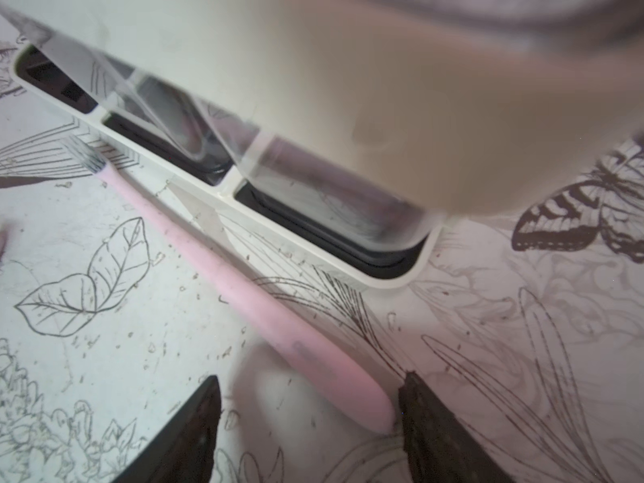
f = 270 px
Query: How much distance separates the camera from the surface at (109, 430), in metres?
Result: 0.103 metres
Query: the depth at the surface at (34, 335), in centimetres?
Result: 11.4 centimetres
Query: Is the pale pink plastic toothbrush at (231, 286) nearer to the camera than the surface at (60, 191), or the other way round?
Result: the pale pink plastic toothbrush at (231, 286)
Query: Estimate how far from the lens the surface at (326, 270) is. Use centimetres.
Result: 11.4 centimetres
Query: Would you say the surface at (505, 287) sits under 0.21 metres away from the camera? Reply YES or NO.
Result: YES
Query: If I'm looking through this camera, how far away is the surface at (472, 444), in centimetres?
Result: 6.8 centimetres
